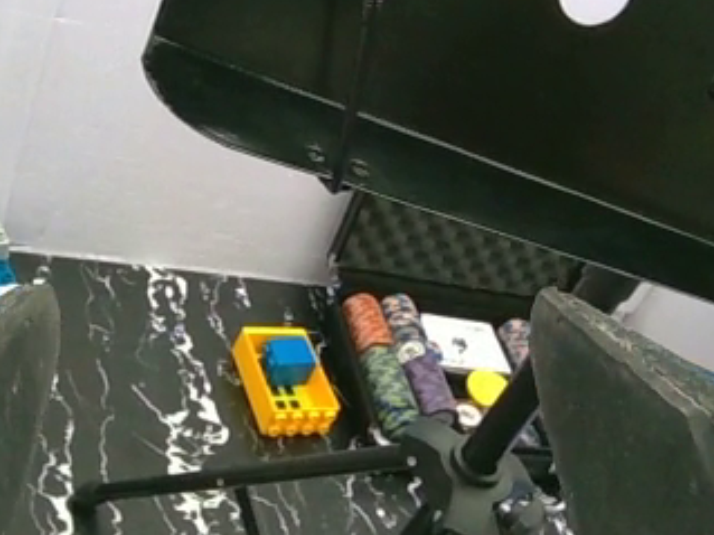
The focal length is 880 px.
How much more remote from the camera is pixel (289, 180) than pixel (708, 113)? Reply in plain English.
About 58.0 cm further away.

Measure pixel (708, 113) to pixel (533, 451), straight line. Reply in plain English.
Estimated: 60.3 cm.

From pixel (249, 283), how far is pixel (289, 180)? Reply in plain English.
Looks like 12.3 cm.

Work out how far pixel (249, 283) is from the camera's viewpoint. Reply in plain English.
The camera is 91.0 cm from pixel (249, 283).

